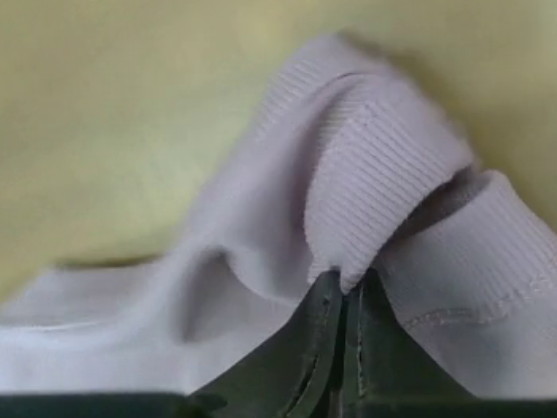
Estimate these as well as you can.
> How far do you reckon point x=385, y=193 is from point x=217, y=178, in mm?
52 millimetres.
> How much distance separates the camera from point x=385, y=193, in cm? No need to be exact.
14 centimetres.
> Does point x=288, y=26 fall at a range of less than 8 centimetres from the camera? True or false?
False.
